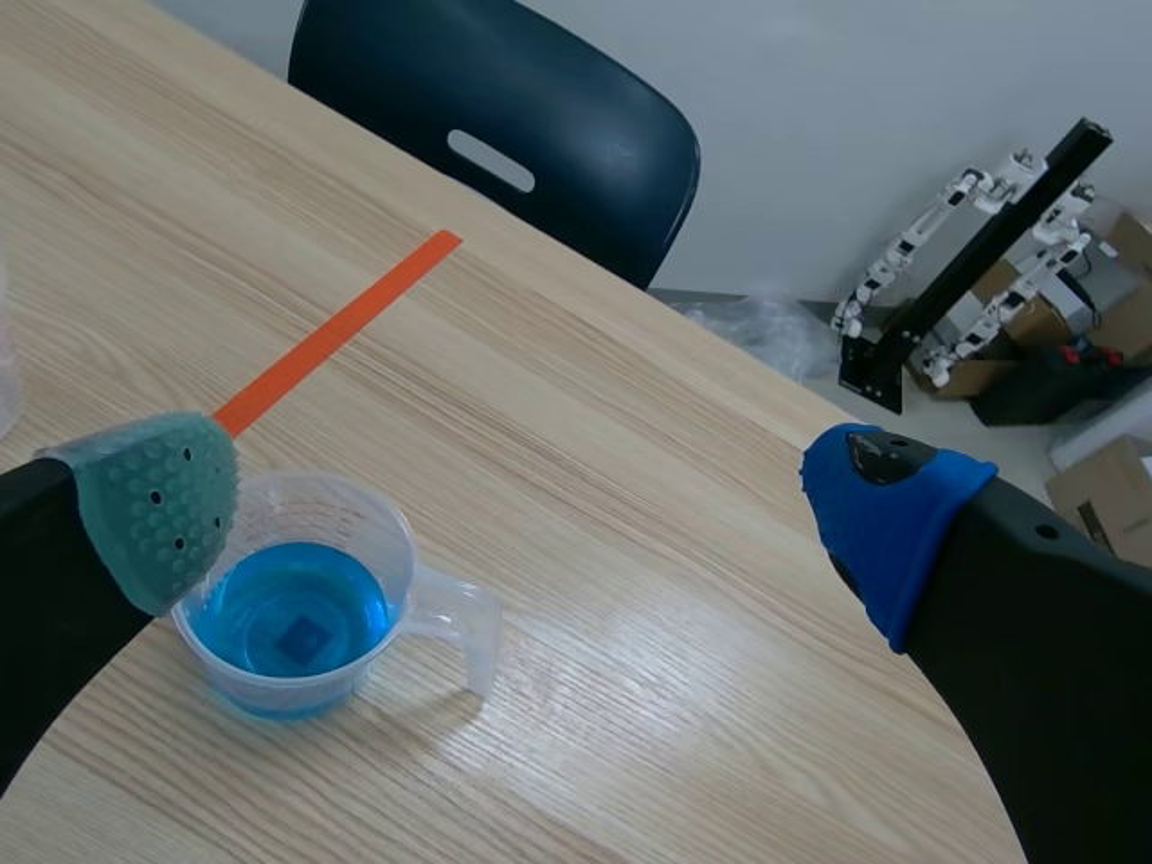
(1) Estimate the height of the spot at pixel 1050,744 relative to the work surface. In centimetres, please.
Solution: 30.3cm
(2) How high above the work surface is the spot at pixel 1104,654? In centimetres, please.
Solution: 31.5cm
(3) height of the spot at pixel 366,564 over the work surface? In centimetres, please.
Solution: 3.7cm
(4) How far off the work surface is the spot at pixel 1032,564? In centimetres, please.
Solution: 31.3cm
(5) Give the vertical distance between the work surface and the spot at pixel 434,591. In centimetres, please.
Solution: 8.3cm
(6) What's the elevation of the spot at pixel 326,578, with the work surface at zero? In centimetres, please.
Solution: 2.6cm
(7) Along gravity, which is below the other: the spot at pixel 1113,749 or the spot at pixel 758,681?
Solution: The spot at pixel 758,681
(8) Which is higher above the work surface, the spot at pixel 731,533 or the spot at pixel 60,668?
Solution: The spot at pixel 60,668
